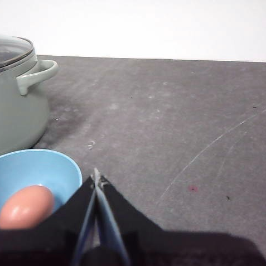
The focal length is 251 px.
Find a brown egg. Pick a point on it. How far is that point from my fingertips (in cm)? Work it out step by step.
Where the fingertips would meet: at (96, 181), depth ≈ 13.4 cm
Brown egg: at (26, 207), depth ≈ 23.9 cm
Ahead = object depth − fingertip depth = 23.9 − 13.4 = 10.5 cm
Right of the fingertips ≈ -6.7 cm
Down from the fingertips ≈ 4.5 cm
Straight-line distance = √(ahead² + right² + down²) = √(10.5² + (-6.7)² + 4.5²) = 13.2 cm
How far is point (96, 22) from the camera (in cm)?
75.4
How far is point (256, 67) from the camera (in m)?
0.627
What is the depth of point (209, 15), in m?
0.649
